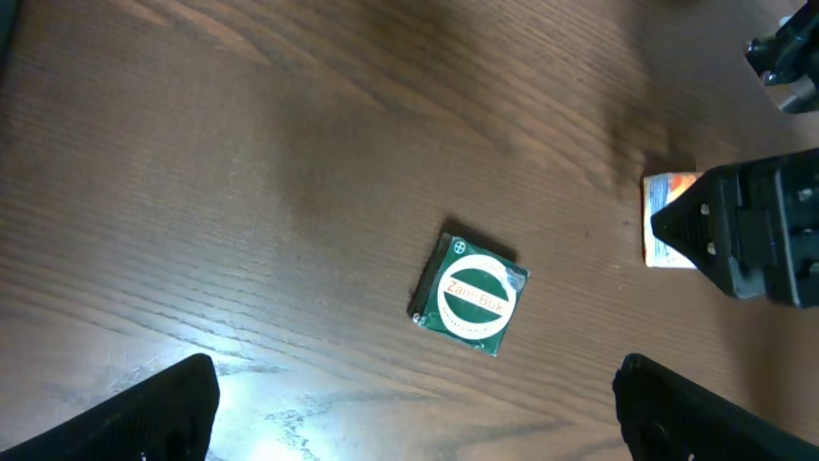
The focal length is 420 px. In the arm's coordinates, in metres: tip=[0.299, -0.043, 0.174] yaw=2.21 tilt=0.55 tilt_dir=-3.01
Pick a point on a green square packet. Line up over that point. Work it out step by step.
Green square packet: at (474, 282)
Going straight down, the gripper lands at: (328, 288)
Gap right in the image ≈ 0.090 m
Gap up in the image ≈ 0.005 m
Image right, in the arm's axes = (cos(yaw), sin(yaw)) = (cos(2.21), sin(2.21)) = (-0.597, 0.803)
Image up, in the arm's axes = (-sin(yaw), cos(yaw)) = (-0.803, -0.597)
Move = gap right * image right + gap up * image up = 0.090 * (-0.597, 0.803) + 0.005 * (-0.803, -0.597) = (-0.058, 0.069) m
Target = tip + move = (0.299, -0.043) + (-0.058, 0.069) = (0.241, 0.026) m
Distance to move = sqrt((-0.058)^2 + 0.069^2) = 0.090 m
Lined up already (within 0.02 m)? 0.090 >= 0.02, so no
